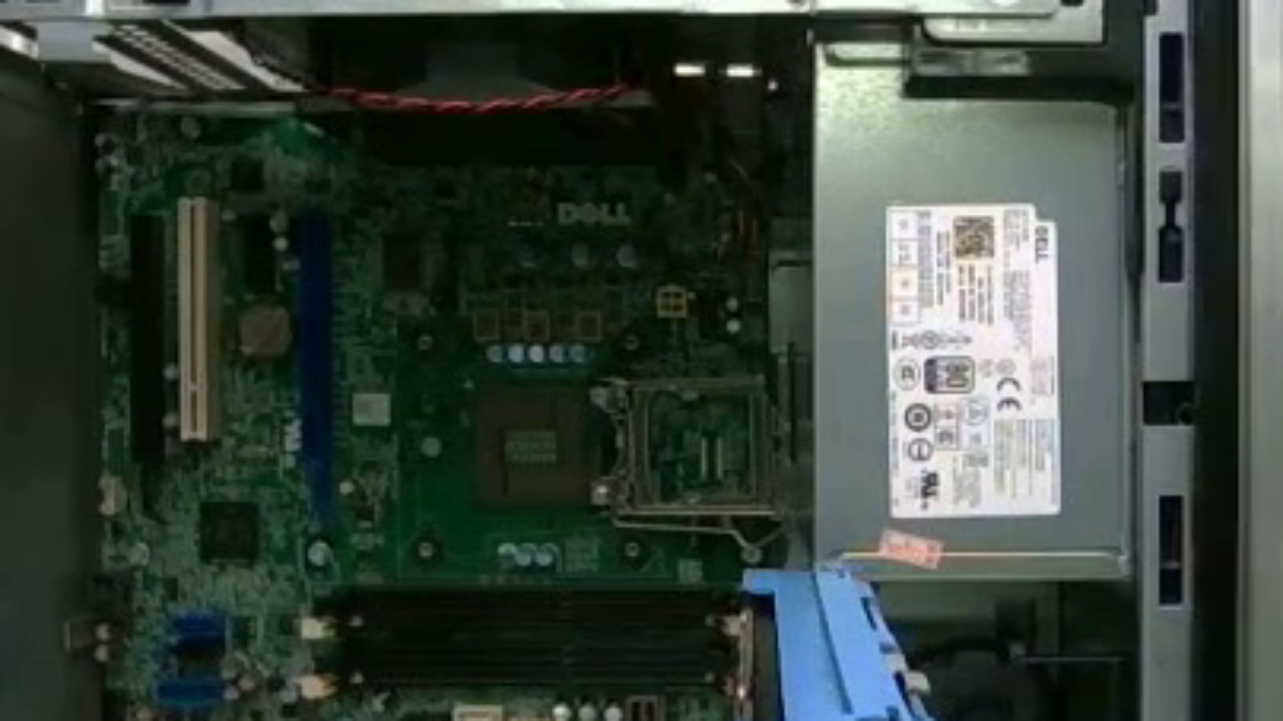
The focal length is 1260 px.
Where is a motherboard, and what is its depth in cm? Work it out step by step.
Location: (439, 414)
Edge pixels: (103, 441), (773, 441)
Size in the image = 773 - 103 = 670 px
Actual size ~ 24.4 cm
Distance = focal length * actual size / size in the image = 1260 * 24.4 / 670 = 45.9 cm
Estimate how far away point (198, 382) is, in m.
0.439
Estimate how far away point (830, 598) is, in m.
0.205
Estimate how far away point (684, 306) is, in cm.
44.2
